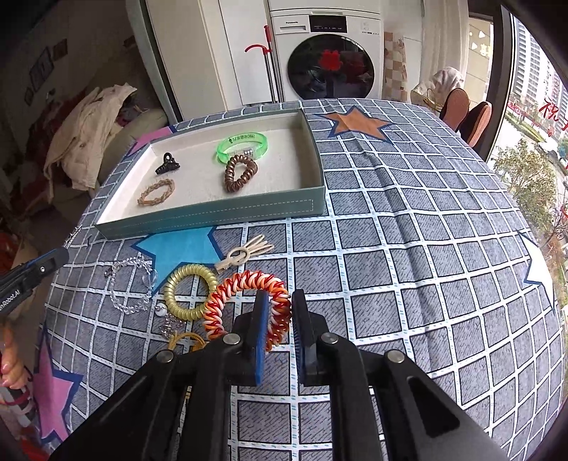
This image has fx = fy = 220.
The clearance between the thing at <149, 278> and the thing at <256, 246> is 7.1 cm.
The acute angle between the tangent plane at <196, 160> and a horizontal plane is 0°.
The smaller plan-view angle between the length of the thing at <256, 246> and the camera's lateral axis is 33°.
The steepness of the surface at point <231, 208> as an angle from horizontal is 87°.
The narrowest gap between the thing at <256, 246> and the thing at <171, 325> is 5.3 cm.
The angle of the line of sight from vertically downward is 39°.
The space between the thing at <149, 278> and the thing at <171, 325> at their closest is 2.5 cm.
